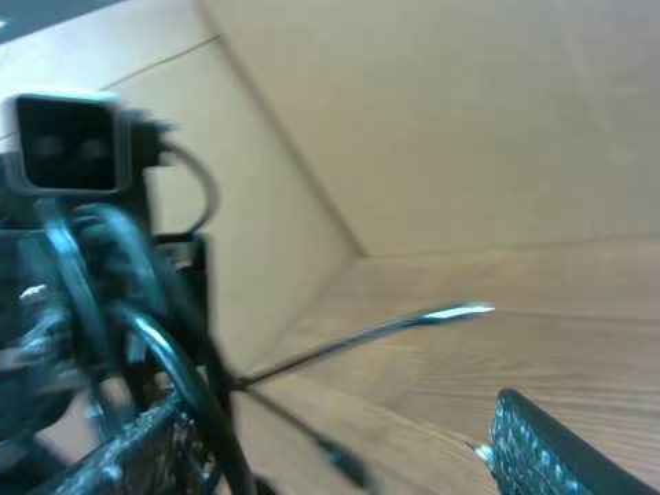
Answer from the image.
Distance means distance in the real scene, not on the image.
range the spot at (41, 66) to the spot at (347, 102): 623 mm
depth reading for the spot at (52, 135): 199 mm
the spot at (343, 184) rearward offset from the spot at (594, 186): 442 mm
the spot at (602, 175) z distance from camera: 596 mm
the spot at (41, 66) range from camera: 933 mm
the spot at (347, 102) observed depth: 869 mm
